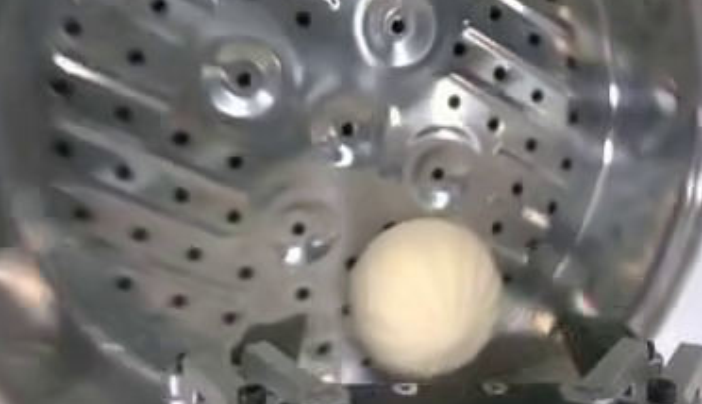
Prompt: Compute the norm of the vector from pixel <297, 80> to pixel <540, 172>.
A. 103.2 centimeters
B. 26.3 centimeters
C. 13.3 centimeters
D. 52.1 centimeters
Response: C

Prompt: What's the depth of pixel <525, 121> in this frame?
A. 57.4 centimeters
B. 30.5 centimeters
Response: B

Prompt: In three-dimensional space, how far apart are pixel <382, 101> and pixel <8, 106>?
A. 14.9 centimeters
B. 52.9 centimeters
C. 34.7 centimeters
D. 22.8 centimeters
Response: A

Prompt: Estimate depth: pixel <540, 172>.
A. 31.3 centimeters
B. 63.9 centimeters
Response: A

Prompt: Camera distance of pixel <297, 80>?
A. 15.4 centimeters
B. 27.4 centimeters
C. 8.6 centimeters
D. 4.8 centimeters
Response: B

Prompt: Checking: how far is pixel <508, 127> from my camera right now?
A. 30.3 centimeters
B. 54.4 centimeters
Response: A

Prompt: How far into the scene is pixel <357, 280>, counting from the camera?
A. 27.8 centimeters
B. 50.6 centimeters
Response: A

